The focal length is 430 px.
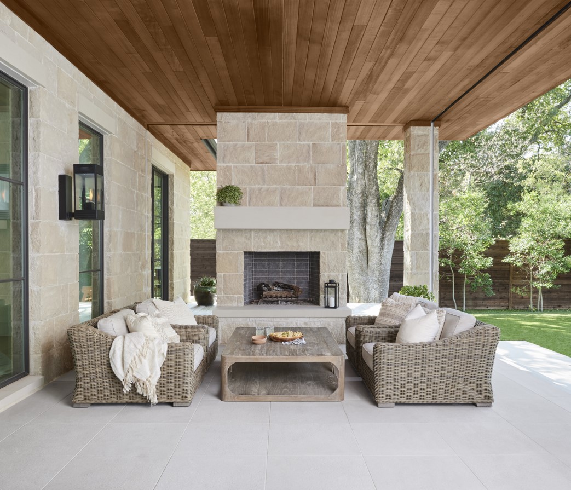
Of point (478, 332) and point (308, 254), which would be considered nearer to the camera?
point (478, 332)

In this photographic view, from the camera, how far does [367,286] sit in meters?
9.12

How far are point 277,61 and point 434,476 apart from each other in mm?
3708

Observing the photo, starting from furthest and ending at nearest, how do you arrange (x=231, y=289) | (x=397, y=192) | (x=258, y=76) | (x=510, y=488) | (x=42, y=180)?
(x=397, y=192) > (x=231, y=289) > (x=258, y=76) > (x=42, y=180) > (x=510, y=488)

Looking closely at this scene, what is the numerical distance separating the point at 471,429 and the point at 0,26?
444cm

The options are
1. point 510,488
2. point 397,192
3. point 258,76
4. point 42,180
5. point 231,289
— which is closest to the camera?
point 510,488

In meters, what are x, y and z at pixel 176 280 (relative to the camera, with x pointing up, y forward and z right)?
(-0.70, 8.45, -2.13)

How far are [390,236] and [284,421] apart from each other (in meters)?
6.51

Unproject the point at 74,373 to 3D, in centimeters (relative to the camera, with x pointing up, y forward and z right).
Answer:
(-127, 427, -209)

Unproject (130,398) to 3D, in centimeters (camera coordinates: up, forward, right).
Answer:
(-121, 340, -122)

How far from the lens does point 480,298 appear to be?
9891mm

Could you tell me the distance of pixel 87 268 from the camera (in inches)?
188

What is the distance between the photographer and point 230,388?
12.5 ft

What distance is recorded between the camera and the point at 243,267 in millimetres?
5840

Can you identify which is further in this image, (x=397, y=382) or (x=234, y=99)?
(x=234, y=99)

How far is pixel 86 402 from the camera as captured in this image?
133 inches

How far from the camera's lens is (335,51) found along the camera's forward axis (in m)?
4.02

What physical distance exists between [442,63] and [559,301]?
783 centimetres

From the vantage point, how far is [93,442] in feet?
9.07

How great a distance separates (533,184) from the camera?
35.9ft

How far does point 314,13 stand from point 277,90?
5.69 ft

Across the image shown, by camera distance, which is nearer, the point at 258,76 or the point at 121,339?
the point at 121,339

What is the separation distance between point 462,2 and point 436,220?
3.61 meters
